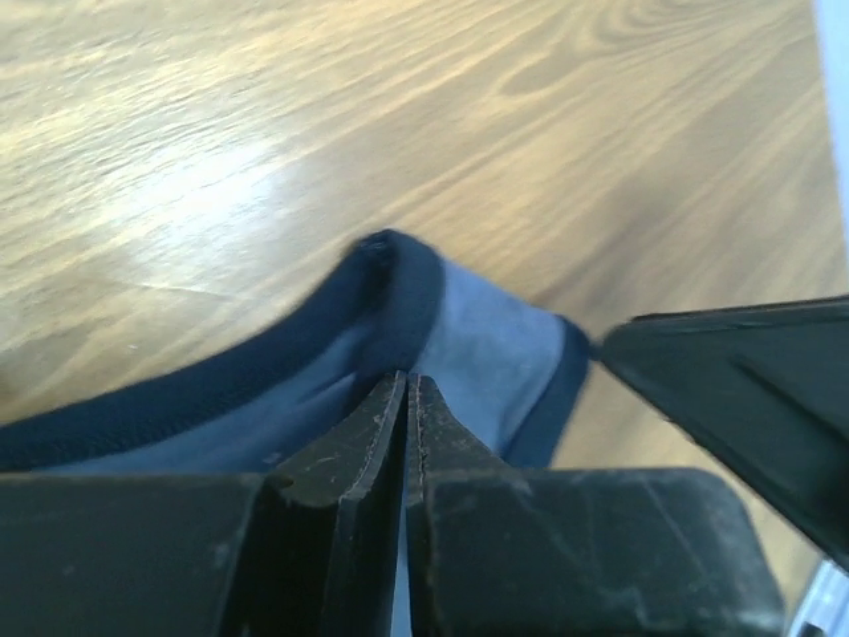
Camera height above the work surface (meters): 0.14
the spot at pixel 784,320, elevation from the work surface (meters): 0.08
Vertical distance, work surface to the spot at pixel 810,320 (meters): 0.09
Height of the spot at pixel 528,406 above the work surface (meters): 0.02
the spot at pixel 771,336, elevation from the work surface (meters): 0.08
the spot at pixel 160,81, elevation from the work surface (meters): 0.00
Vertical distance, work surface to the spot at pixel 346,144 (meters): 0.00
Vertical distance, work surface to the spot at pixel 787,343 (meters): 0.08
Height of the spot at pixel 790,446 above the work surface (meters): 0.09
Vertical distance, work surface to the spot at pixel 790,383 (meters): 0.09
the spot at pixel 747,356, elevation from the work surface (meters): 0.08
